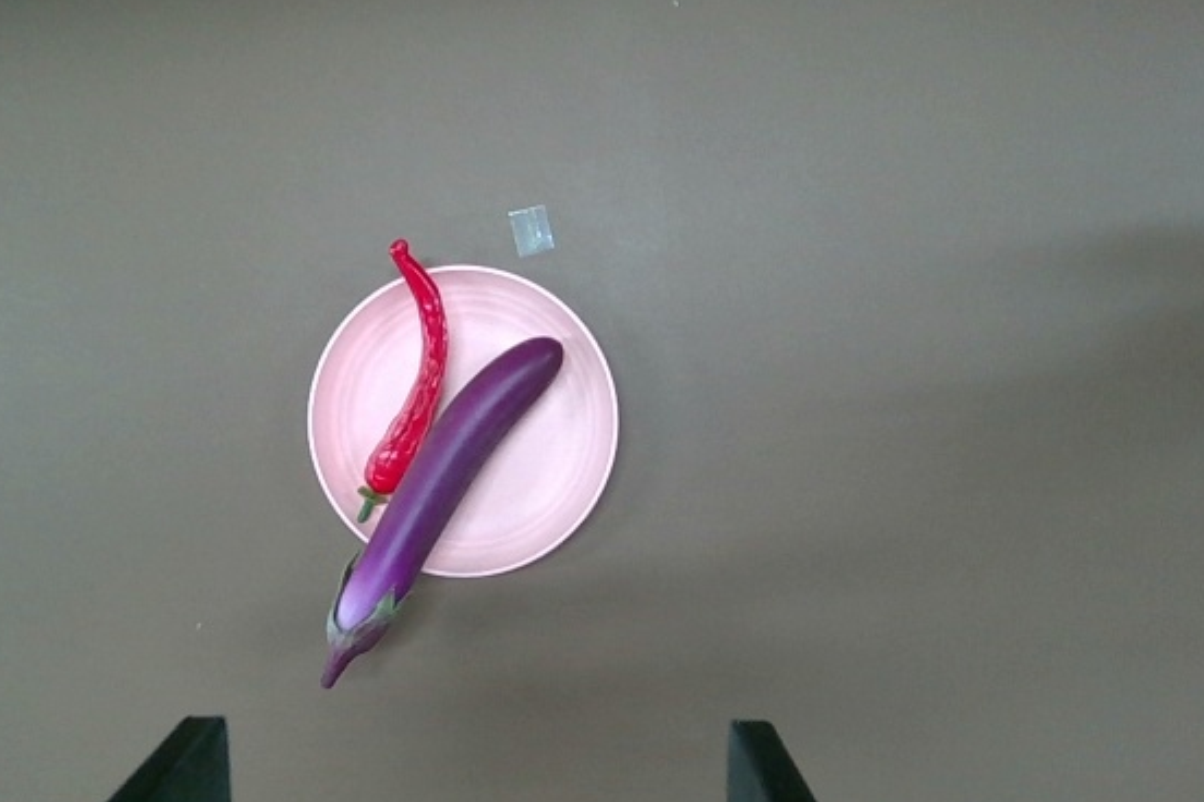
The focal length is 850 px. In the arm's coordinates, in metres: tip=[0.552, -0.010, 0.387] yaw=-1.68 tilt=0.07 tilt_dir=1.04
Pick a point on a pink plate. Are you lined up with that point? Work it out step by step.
Pink plate: pixel (539, 484)
Where the gripper would land: (556, 480)
Offset right in the picture ~ -0.011 m
Offset up in the picture ~ -0.003 m
Picture right, in the arm's axes = (cos(yaw), sin(yaw)) = (cos(-1.68), sin(-1.68)) = (-0.109, -0.994)
Picture up, in the arm's axes = (-sin(yaw), cos(yaw)) = (0.994, -0.109)
Move = offset right * picture right + offset up * picture up = -0.011 * (-0.109, -0.994) + (-0.003) * (0.994, -0.109) = (-0.002, 0.011) m
New position = tip + move = (0.552, -0.010) + (-0.002, 0.011) = (0.550, 0.001) m
Distance to move = sqrt((-0.002)**2 + 0.011**2) = 0.011 m
Lined up (within 0.02 m)? 0.011 < 0.02, so yes
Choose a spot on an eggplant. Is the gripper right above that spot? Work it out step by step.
Eggplant: pixel (500, 393)
Where the gripper would land: (556, 480)
Offset right in the picture ~ -0.032 m
Offset up in the picture ~ 0.057 m
Picture right, in the arm's axes = (cos(yaw), sin(yaw)) = (cos(-1.68), sin(-1.68)) = (-0.109, -0.994)
Picture up, in the arm's axes = (-sin(yaw), cos(yaw)) = (0.994, -0.109)
Move = offset right * picture right + offset up * picture up = -0.032 * (-0.109, -0.994) + 0.057 * (0.994, -0.109) = (0.060, 0.026) m
New position = tip + move = (0.552, -0.010) + (0.060, 0.026) = (0.612, 0.016) m
Distance to move = sqrt(0.060**2 + 0.026**2) = 0.065 m
Lined up (within 0.02 m)? 0.065 >= 0.02, so no
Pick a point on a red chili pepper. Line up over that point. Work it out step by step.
Red chili pepper: pixel (384, 469)
Where the gripper would land: (556, 480)
Offset right in the picture ~ -0.109 m
Offset up in the picture ~ 0.009 m
Picture right, in the arm's axes = (cos(yaw), sin(yaw)) = (cos(-1.68), sin(-1.68)) = (-0.109, -0.994)
Picture up, in the arm's axes = (-sin(yaw), cos(yaw)) = (0.994, -0.109)
Move = offset right * picture right + offset up * picture up = -0.109 * (-0.109, -0.994) + 0.009 * (0.994, -0.109) = (0.021, 0.107) m
New position = tip + move = (0.552, -0.010) + (0.021, 0.107) = (0.573, 0.097) m
Distance to move = sqrt(0.021**2 + 0.107**2) = 0.109 m
Lined up already (within 0.02 m)? 0.109 >= 0.02, so no
